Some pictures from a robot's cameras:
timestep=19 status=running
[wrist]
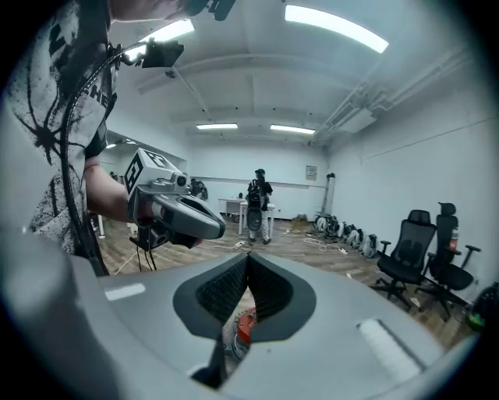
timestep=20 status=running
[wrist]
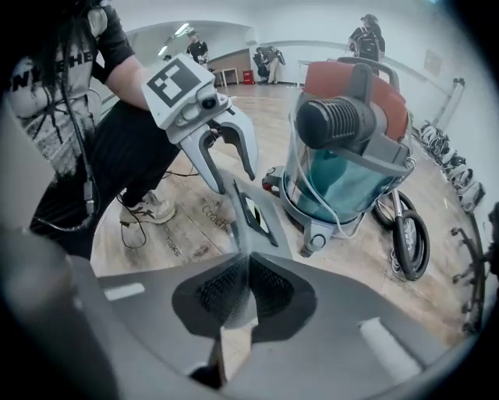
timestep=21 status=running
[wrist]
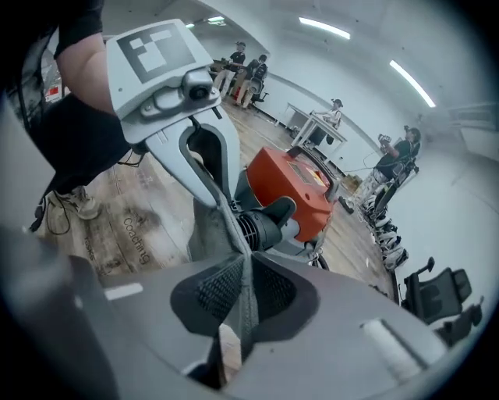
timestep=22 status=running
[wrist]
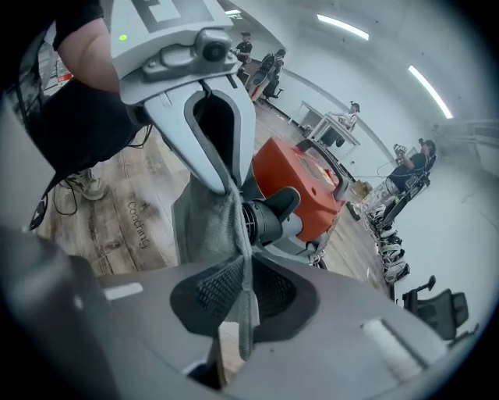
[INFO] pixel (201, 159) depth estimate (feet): 0.3
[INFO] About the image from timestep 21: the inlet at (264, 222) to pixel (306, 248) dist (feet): 0.4
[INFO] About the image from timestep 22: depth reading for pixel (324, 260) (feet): 2.2
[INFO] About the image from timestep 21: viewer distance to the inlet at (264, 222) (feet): 0.5
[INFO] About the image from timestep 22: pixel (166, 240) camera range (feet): 1.2
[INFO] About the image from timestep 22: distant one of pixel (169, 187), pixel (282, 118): pixel (282, 118)
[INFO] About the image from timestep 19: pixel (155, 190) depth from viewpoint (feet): 0.5
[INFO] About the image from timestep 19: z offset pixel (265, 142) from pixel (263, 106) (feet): 4.9
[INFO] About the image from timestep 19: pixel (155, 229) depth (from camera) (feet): 0.5
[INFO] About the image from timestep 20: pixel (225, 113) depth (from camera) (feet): 0.5
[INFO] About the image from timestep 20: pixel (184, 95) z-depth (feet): 0.4
